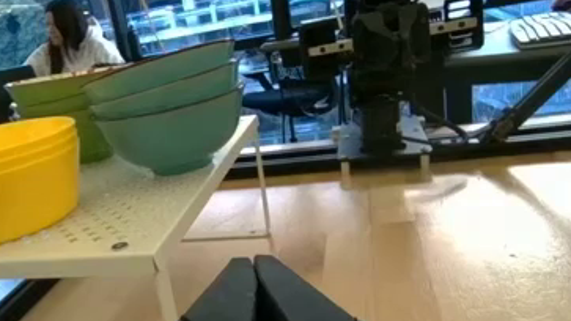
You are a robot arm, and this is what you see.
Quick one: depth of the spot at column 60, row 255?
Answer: 10.3 inches.
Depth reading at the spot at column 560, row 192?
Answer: 23.8 inches.
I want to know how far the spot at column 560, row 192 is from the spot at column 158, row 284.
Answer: 19.8 inches.
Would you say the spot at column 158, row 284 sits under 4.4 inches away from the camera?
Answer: Nope.
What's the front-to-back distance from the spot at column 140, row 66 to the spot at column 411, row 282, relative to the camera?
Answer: 5.6 inches.
